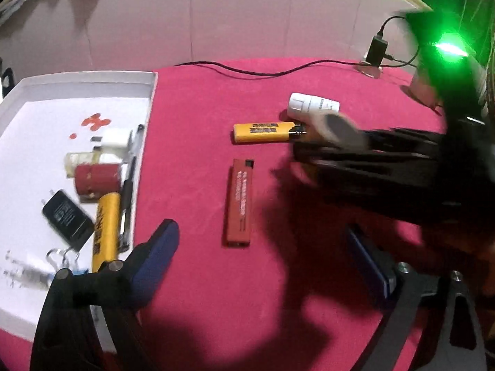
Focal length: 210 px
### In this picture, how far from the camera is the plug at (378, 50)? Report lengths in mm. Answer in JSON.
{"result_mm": 375}

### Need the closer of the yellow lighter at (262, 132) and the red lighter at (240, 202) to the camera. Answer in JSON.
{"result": "red lighter"}

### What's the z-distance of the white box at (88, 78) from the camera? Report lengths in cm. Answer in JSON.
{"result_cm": 21.2}

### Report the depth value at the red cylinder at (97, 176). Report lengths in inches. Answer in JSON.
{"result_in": 5.3}

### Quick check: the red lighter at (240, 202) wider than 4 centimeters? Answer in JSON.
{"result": false}

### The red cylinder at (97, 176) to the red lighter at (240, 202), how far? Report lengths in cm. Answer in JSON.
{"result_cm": 11.9}

